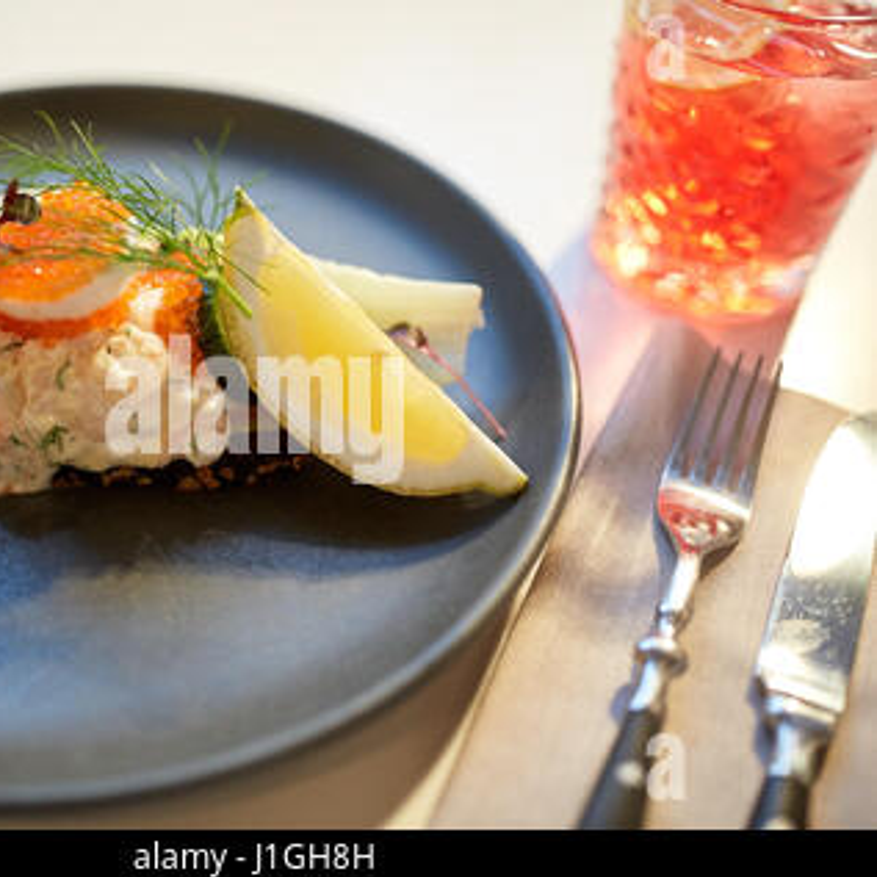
Prompt: Estimate the camera's range to the dill sprig. Answer in a sentence.
Response: I'd say 14.0 in.

Prompt: Find the depth of the silver fork. Answer in a sentence.
Response: That's 12.9 in.

Prompt: How far away from the viewer does the red caviar sit? Answer in a sentence.
Response: It's 13.4 in away.

Prompt: Would point (842, 308) be more than 10 in from the camera in this shot? True or false?
Response: True

Prompt: What's the distance from my viewpoint to the lemon wedge? Answer in a sentence.
Response: I'd say 13.4 in.

Prompt: Along the viewing direction, how far away is point (776, 250)? Tell me briefly.
Response: Close to 14.8 in.

